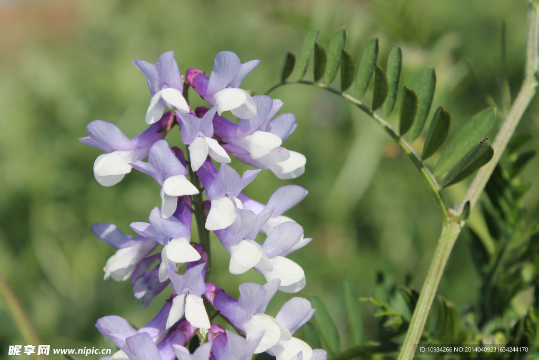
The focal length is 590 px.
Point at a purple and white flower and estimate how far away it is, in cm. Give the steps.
Position in the image: (121, 147)
Edge pixels: (93, 162), (173, 120)
Size in pixels = sqrt((173 - 93)^2 + (162 - 120)^2) = 90 px
True size ≈ 1.4 cm
Distance = focal length * true size / size in pixels = 590 * 1.4 / 90 = 9.2 cm
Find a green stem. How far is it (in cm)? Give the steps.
Position in the image: (393, 135)
Edge pixels: (296, 80), (450, 216)
Size in pixels = sqrt((450 - 296)^2 + (216 - 80)^2) = 205 px
True size ≈ 3.8 cm
Distance = focal length * true size / size in pixels = 590 * 3.8 / 205 = 10.9 cm
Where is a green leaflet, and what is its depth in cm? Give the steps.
Position in the image: (423, 103)
Edge pixels: (412, 142), (432, 67)
Size in pixels = sqrt((432 - 412)^2 + (142 - 67)^2) = 78 px
True size ≈ 1.5 cm
Distance = focal length * true size / size in pixels = 590 * 1.5 / 78 = 11.3 cm
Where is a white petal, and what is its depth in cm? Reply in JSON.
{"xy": [257, 143], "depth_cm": 9.0}
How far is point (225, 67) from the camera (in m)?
0.087
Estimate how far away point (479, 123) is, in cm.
10.5
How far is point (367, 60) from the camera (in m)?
0.115
